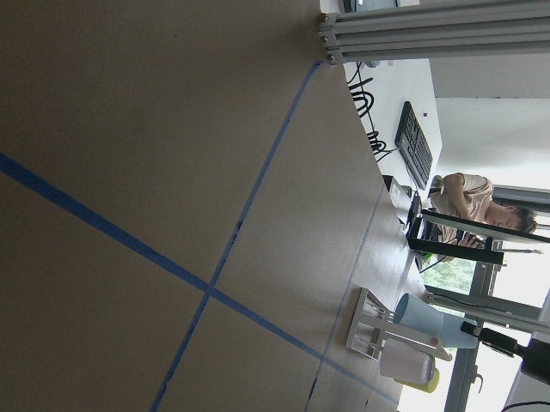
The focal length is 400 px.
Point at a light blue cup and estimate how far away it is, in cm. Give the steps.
Position in the image: (413, 313)
Opposite edges: (414, 328), (424, 302)
Size in the image = sqrt((424 - 414)**2 + (328 - 302)**2) = 28 px
Real size ~ 5.8 cm
Distance = focal length * real size / size in the image = 400 * 5.8 / 28 = 82.9 cm
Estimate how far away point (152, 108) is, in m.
0.345
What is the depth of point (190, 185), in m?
0.396
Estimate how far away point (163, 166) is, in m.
0.364
